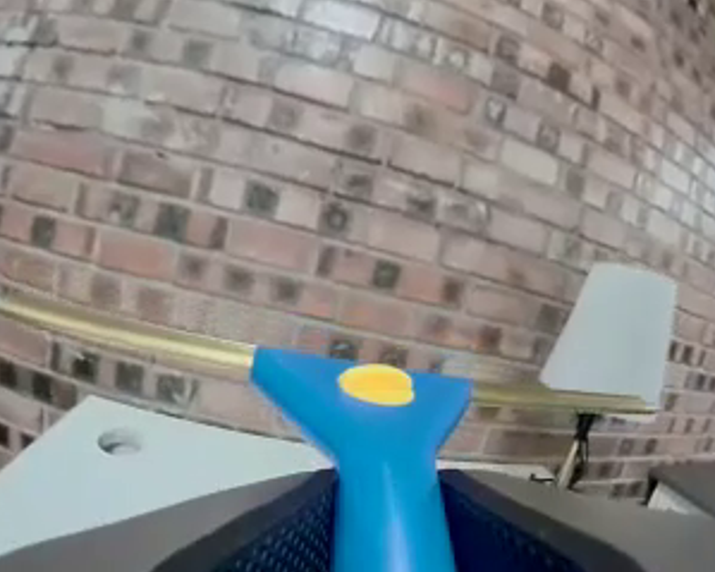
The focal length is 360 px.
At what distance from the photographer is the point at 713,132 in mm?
611

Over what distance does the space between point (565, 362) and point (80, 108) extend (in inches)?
29.71

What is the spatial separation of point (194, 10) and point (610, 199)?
0.777 m

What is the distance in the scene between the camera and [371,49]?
492 millimetres

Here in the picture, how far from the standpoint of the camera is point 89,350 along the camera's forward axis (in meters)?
0.482

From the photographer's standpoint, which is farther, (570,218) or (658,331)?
(570,218)

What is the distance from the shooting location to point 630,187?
22.88 inches

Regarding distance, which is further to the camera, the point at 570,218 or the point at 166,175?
the point at 570,218

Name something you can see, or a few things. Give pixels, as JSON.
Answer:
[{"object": "handle", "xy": [390, 566]}, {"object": "blade", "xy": [111, 329]}]

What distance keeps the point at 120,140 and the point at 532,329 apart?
712 mm

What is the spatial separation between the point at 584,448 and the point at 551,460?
26.6cm

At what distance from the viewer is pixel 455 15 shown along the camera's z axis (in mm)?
501

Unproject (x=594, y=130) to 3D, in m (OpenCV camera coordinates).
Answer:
(0.434, -0.294, 0.558)

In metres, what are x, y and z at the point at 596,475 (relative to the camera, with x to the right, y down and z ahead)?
(0.527, 0.428, 0.650)

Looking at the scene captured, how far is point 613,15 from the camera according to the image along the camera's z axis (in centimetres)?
54.1

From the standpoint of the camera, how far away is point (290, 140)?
0.492 m

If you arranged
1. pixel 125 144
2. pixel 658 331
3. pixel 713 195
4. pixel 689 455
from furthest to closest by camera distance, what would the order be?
1. pixel 689 455
2. pixel 713 195
3. pixel 125 144
4. pixel 658 331

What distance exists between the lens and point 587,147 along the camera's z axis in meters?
0.559
